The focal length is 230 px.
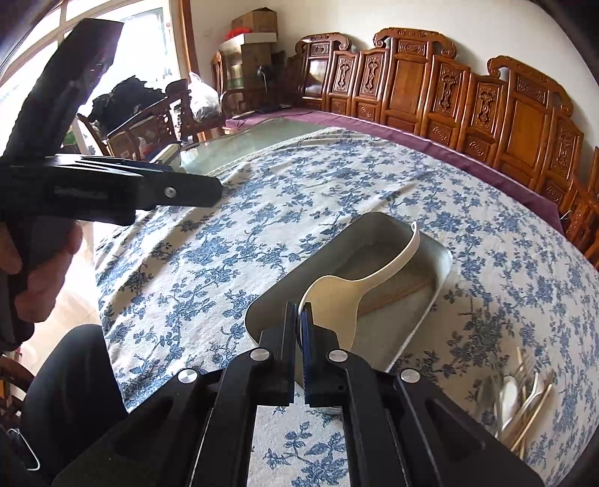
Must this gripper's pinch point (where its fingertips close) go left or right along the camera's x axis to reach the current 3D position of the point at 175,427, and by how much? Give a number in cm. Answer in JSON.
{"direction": "left", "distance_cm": 3.5}

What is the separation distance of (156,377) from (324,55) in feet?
6.11

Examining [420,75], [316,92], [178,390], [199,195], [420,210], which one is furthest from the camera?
[316,92]

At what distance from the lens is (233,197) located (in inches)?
16.44

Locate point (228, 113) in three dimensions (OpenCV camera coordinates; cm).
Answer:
(-51.5, -102.8, 142.5)

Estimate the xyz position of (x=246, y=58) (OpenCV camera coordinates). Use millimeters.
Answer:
(-408, -1522, 1294)

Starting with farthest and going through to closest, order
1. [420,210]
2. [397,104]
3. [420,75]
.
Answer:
[397,104] → [420,75] → [420,210]

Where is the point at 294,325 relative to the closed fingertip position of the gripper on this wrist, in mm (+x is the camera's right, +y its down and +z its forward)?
(-3, -3, -27)

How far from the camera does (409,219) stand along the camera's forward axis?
33.9 centimetres

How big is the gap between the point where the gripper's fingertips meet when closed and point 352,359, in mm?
56

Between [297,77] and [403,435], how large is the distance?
1994 mm

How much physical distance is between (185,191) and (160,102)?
1.13 meters

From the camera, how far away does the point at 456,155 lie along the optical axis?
2.702 feet

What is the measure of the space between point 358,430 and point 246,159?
58.6 centimetres

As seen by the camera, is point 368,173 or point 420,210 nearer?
point 420,210

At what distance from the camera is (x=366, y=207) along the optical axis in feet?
1.20

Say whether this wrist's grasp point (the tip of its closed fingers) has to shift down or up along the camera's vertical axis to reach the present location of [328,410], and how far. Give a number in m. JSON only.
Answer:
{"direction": "down", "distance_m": 0.095}

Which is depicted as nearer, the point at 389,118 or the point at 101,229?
the point at 101,229

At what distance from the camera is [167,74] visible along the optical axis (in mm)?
2133

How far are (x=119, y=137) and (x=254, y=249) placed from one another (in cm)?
142.5

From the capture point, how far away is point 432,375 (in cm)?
17.6

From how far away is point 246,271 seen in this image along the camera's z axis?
288 mm

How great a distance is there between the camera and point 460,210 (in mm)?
354

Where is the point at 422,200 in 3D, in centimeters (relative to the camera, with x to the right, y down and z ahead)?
(23.1, -9.7, 37.7)

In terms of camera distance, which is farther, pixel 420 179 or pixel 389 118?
pixel 389 118

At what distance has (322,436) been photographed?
15.1 centimetres

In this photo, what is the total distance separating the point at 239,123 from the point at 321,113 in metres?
0.54
